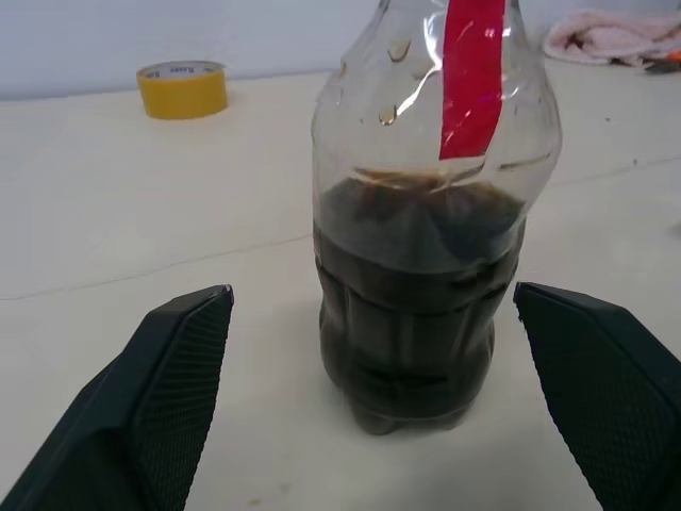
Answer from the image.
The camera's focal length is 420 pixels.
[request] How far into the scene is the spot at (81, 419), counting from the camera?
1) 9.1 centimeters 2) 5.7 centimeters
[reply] 2
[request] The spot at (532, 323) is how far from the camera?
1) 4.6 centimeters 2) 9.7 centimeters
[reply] 2
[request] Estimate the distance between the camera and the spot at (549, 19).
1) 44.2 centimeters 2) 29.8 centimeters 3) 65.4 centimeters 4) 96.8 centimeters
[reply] 3
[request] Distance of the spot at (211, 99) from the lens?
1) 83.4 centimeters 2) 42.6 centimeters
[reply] 2
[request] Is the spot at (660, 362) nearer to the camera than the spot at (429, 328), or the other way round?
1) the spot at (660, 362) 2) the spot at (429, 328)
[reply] 1
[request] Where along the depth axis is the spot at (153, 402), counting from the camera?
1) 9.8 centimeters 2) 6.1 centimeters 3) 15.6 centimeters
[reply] 2
